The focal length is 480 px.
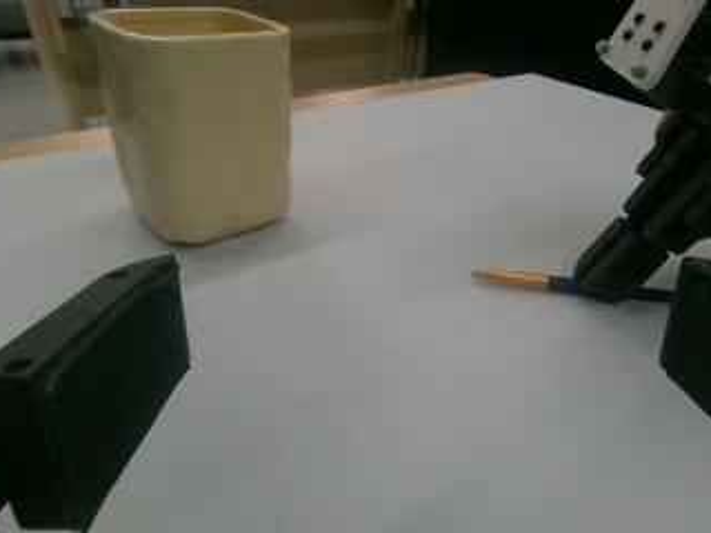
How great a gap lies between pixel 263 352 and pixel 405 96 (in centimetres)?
42.6

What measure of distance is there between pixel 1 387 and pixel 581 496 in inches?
6.91

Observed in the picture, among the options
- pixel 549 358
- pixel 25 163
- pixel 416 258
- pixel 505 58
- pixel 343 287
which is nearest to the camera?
pixel 549 358

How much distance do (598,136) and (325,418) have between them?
0.43m

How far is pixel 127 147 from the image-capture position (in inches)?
10.24

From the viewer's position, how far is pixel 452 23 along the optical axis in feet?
4.85

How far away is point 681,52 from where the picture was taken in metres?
0.18

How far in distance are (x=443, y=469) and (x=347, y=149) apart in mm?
303

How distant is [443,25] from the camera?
4.977 feet

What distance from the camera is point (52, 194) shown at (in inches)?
12.83

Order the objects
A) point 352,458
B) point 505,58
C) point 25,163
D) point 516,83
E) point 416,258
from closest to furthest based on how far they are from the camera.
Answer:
1. point 352,458
2. point 416,258
3. point 25,163
4. point 516,83
5. point 505,58

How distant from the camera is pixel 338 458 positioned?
0.573ft

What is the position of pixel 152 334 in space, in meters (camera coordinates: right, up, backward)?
(-0.034, -0.011, -0.081)

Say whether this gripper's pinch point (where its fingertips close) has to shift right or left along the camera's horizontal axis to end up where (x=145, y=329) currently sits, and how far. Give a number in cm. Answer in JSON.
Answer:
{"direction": "left", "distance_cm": 4.8}

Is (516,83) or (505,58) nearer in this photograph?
(516,83)

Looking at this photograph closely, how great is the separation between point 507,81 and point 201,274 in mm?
537

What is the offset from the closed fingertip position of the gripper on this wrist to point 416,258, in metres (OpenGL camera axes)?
(0.022, 0.007, -0.172)

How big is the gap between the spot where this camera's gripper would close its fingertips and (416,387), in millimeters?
105

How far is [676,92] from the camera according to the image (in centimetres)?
18.9

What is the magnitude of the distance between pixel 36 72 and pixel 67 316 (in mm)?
3758

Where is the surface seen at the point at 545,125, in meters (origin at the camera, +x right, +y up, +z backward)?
(0.199, 0.148, -0.496)

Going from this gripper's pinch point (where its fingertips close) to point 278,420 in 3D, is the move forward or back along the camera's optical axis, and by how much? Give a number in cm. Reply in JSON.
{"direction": "forward", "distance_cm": 7.5}

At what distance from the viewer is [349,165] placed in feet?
1.27

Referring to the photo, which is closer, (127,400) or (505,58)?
(127,400)

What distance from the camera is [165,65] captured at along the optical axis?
216 millimetres

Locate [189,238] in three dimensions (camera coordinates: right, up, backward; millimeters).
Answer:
(-91, 15, -270)

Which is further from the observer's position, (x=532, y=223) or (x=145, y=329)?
(x=532, y=223)
